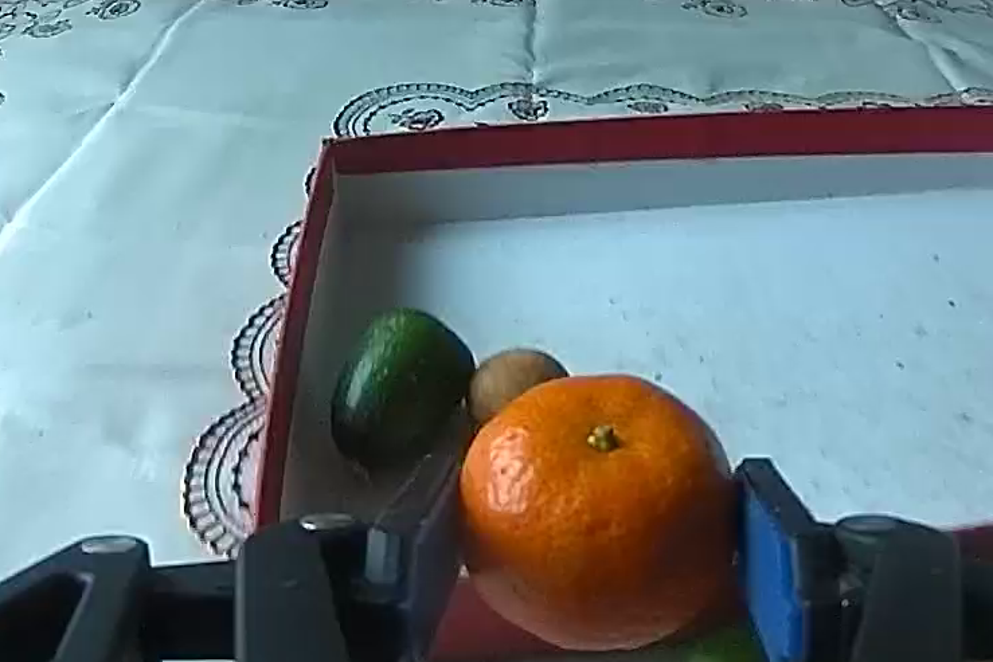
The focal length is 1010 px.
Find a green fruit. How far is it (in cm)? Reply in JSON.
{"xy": [402, 380], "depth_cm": 23.6}
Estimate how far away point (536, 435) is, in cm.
13.4
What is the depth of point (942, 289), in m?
0.32
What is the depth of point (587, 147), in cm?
34.1
